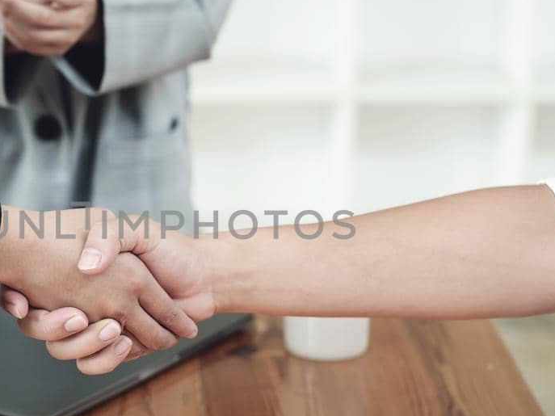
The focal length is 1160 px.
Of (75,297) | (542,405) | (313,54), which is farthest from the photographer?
(313,54)

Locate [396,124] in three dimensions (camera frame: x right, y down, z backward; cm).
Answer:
(36, -25, -360)

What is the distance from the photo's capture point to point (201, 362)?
1282mm

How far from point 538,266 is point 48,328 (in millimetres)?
508

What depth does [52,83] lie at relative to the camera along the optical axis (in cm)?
169

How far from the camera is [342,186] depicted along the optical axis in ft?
10.9

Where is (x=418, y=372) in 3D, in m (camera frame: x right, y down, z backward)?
(0.15, 0.18, -1.28)

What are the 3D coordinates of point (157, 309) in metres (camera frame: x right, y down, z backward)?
(-0.13, 0.11, -1.23)

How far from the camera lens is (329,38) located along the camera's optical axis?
3.46 metres

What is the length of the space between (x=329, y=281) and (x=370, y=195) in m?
2.40

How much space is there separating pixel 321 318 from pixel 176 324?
0.16 m

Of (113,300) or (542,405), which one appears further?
(542,405)

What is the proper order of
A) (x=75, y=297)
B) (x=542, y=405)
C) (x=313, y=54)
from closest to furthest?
1. (x=75, y=297)
2. (x=542, y=405)
3. (x=313, y=54)

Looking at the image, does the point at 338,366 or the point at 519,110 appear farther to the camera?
the point at 519,110

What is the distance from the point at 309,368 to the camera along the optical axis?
50.2 inches

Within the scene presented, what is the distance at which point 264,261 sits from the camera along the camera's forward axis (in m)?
1.28

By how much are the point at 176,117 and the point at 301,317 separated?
0.64 metres

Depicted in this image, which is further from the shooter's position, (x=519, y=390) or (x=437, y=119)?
(x=437, y=119)

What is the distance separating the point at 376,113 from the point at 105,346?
2.51 meters

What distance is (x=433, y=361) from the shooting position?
1309 millimetres

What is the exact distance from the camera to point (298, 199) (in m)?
3.58

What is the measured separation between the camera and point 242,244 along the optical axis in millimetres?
1295

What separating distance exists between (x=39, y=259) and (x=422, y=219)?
1.36 feet
